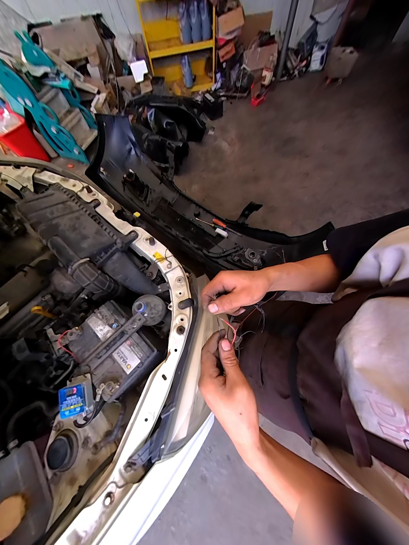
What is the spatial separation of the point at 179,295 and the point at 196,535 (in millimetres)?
1615

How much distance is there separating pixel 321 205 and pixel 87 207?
1.974 meters

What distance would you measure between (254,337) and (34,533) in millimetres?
691

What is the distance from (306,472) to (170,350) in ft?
1.105

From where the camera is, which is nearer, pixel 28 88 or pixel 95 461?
pixel 95 461

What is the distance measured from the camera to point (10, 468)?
45.5cm

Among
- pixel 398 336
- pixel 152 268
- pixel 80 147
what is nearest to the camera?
pixel 398 336

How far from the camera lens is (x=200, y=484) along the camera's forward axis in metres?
1.171

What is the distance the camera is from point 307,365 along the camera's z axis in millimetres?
289

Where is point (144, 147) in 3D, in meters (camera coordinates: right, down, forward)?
(-0.608, -1.275, 1.798)

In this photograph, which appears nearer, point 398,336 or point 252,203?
point 398,336

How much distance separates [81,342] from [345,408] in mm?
603

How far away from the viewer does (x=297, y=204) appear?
5.875ft

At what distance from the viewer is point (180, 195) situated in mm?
1527

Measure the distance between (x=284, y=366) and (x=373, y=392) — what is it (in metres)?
0.224

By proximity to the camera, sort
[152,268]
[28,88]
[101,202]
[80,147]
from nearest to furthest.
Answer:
[152,268], [101,202], [28,88], [80,147]

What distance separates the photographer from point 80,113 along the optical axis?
194.8cm

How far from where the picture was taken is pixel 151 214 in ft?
4.883

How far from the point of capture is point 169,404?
0.419m

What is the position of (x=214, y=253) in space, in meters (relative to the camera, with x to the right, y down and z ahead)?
(0.071, -0.139, 1.305)

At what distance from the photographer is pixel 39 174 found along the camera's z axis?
0.841 meters

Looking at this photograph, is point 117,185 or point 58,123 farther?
point 58,123

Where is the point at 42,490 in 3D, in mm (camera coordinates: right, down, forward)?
(-408, 551, 446)
